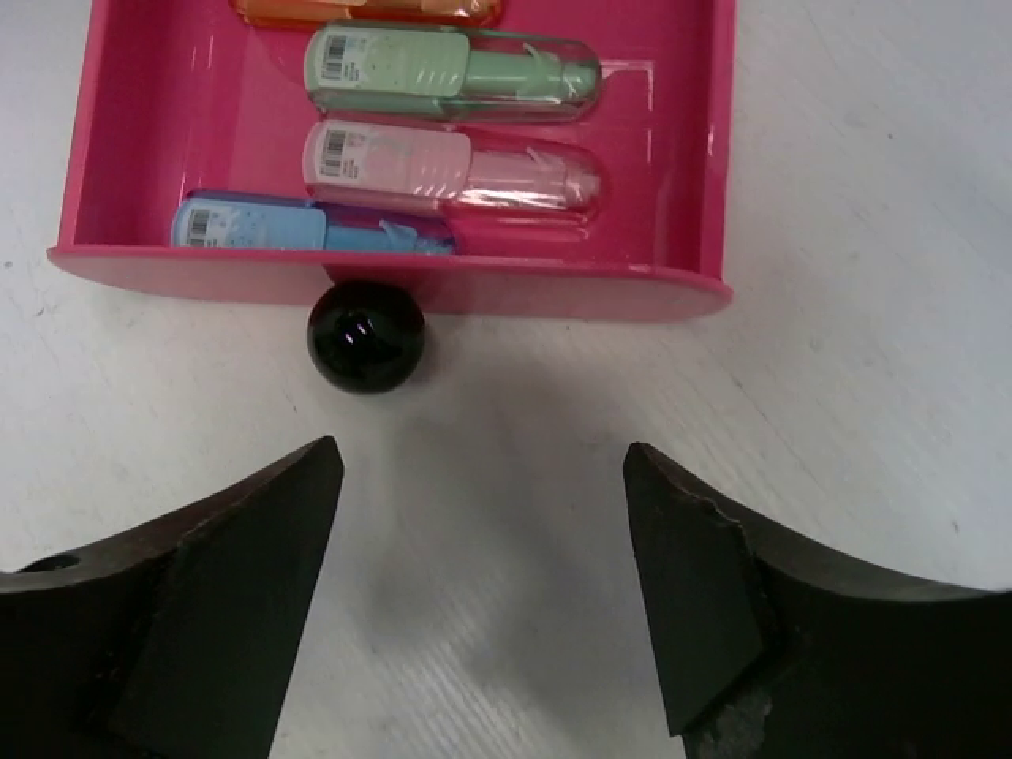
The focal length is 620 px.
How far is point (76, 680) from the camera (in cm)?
6.1
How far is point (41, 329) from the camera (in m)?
0.204
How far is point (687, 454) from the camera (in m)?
0.167
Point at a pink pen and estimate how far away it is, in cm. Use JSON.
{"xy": [434, 173], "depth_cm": 17.0}
